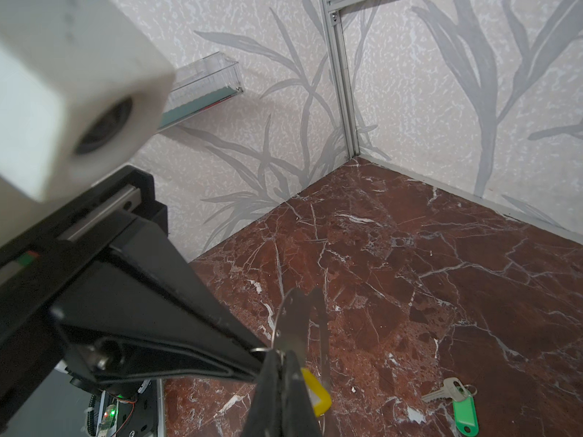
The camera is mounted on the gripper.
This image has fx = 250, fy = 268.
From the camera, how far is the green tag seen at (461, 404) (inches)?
12 inches.
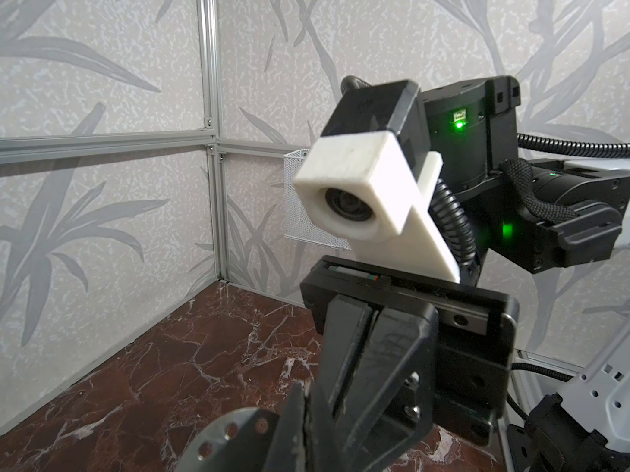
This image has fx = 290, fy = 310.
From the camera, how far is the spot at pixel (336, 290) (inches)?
6 inches.
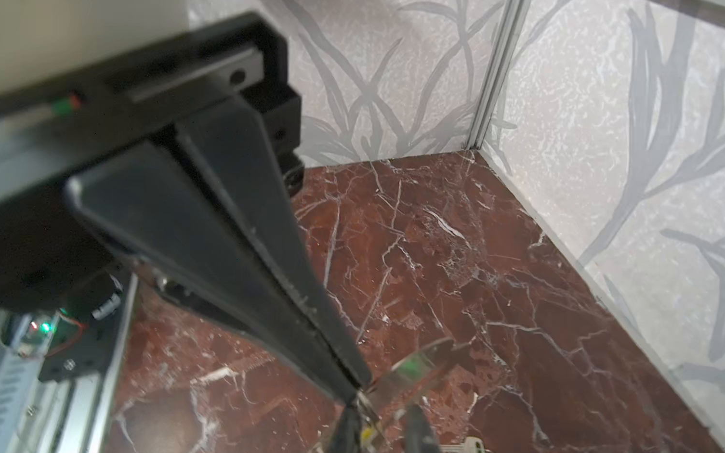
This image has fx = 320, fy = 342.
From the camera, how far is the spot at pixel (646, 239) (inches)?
19 inches.
